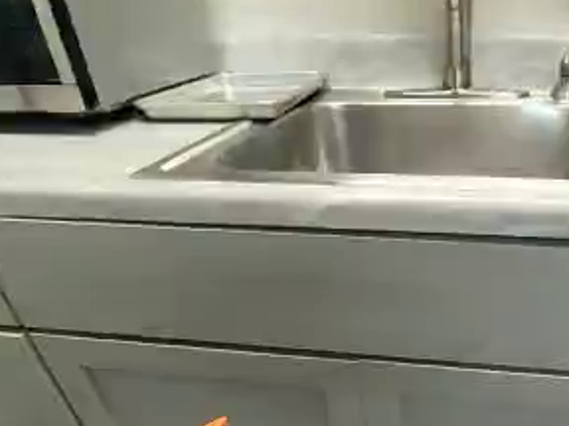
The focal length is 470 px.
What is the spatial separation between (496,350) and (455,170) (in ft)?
1.51

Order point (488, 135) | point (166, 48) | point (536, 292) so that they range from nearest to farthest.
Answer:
point (536, 292)
point (488, 135)
point (166, 48)

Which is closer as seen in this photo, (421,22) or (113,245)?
(113,245)

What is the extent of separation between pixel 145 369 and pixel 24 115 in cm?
42.3

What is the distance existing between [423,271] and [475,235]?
64mm

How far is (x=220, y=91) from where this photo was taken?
36.06 inches

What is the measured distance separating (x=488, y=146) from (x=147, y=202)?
57.8 cm

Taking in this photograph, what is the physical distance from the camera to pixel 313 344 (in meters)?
0.56

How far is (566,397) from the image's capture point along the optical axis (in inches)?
18.31

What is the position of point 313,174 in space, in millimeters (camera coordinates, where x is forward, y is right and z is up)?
(536, 33, 39)

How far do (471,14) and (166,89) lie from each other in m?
0.56

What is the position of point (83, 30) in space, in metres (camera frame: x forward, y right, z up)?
(0.778, -0.248, 0.228)

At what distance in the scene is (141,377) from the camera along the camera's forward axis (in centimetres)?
68.6

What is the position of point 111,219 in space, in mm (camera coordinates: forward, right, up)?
(584, -178, -14)

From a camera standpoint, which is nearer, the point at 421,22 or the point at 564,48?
the point at 564,48

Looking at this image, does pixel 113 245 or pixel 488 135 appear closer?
pixel 113 245

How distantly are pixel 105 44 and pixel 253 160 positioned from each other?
270 mm

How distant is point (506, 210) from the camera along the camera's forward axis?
41.4 cm

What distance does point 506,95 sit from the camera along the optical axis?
0.82m

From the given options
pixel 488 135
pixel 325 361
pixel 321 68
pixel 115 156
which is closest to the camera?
pixel 325 361

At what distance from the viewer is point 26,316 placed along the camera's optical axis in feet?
2.29

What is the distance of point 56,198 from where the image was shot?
0.59m

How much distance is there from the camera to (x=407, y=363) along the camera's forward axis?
519 millimetres
